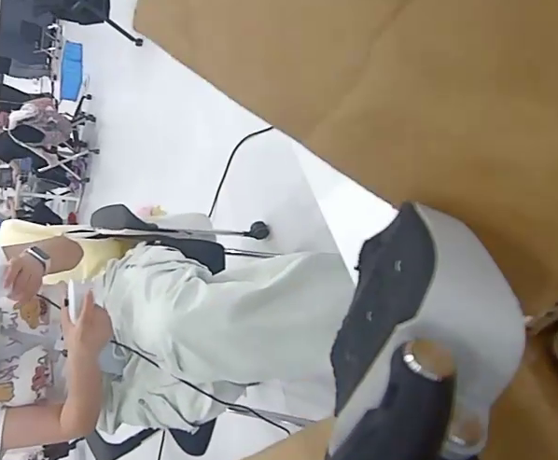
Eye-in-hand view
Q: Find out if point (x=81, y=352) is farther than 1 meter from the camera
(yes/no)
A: No.
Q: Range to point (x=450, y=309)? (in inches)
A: About 3.5 inches from the camera.
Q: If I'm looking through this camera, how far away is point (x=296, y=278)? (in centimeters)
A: Estimated at 69.3 centimeters.
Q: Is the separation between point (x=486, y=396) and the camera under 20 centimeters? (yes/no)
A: Yes.
